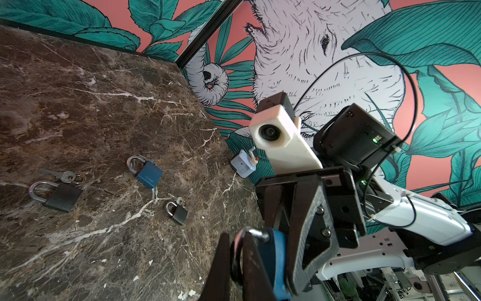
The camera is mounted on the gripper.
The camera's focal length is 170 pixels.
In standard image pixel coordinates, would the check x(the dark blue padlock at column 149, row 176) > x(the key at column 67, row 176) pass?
Yes
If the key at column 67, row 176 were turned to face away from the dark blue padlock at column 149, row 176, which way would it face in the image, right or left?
Left
